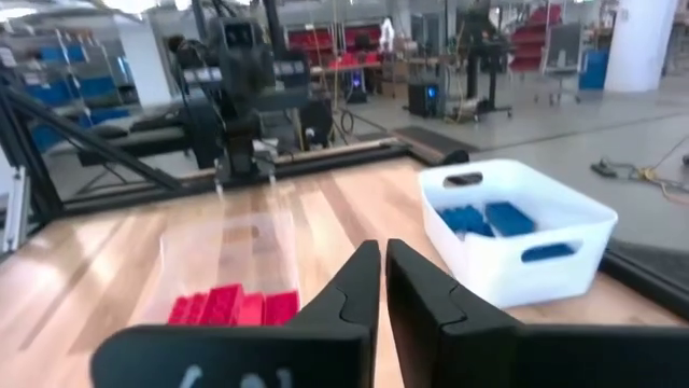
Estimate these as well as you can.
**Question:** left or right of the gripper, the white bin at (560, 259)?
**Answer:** right

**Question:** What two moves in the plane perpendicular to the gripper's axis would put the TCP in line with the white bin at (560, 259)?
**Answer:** right 17.8 cm, down 10.7 cm

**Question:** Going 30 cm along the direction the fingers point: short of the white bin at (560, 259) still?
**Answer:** no

